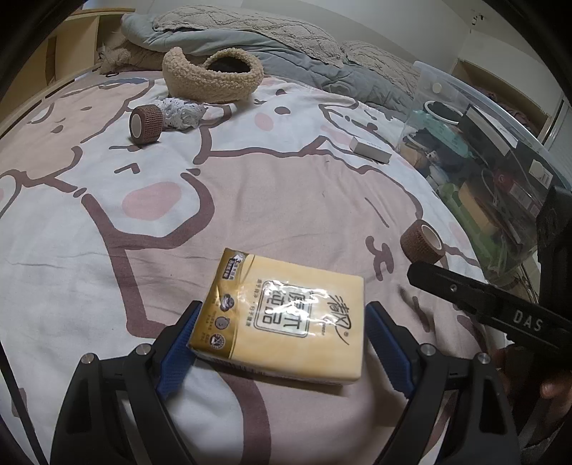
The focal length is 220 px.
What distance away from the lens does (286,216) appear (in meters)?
0.16

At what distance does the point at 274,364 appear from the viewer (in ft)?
0.25

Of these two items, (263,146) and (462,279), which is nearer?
(462,279)

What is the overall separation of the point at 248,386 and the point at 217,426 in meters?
0.02

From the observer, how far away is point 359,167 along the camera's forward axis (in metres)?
0.25

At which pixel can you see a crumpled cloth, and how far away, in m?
[182, 114], 0.210 m

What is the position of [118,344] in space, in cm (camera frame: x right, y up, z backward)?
(-7.9, -4.7, -7.6)

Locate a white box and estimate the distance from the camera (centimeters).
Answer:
[370, 150], 27.7 centimeters

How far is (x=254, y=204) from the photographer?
16.0cm

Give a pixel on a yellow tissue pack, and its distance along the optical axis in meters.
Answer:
(279, 315), 0.088 meters

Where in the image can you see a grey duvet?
[250, 39]

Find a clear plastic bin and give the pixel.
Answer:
(483, 161)

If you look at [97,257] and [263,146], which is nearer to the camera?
[97,257]

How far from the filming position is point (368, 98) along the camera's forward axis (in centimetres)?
60.8

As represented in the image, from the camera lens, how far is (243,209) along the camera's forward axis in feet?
0.51

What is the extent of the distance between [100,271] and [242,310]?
9.0 cm

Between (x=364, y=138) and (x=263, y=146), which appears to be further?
(x=364, y=138)

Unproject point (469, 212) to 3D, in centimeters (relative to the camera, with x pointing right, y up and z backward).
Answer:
(27.2, 4.9, -23.3)

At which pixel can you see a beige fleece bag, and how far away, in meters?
(211,77), 0.194 meters

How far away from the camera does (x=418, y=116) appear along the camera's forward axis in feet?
0.94

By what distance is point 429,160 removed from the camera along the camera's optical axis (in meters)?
0.29

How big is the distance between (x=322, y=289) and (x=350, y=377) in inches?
1.63

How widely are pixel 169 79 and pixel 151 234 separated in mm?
228
